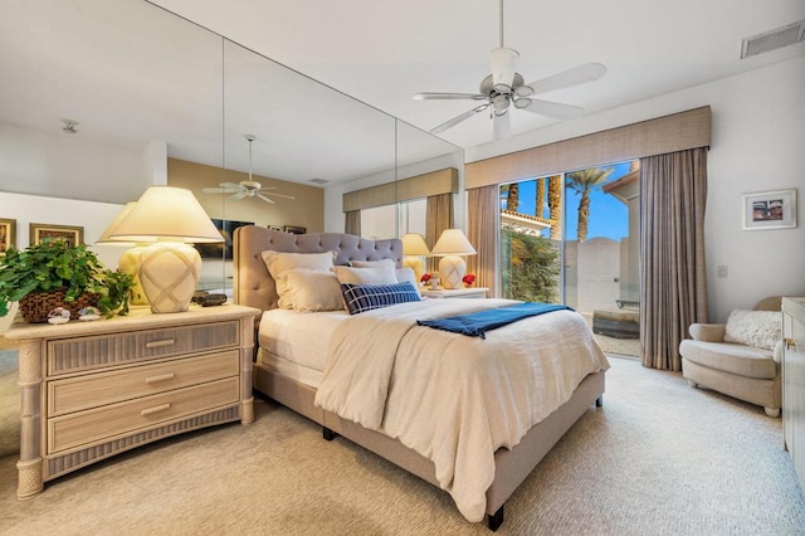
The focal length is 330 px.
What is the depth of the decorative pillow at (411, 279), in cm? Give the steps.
Opposite edges: (396, 269), (419, 296)
Physical span ≈ 37.6 cm
Span in the image = √((419 − 396)² + (296 − 269)²) = 35 px
Distance = focal length × physical span / span in the image = 330 × 37.6 / 35 = 354.5 cm
